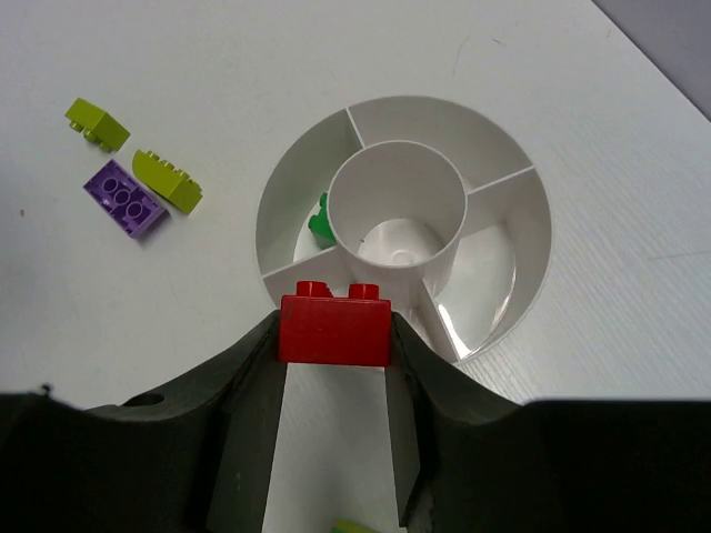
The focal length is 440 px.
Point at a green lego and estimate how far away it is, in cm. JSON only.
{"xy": [90, 119], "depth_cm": 33.7}
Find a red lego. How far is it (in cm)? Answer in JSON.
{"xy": [329, 330], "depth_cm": 12.6}
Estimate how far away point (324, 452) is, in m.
0.28
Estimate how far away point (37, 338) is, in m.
0.33
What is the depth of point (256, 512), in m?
0.10
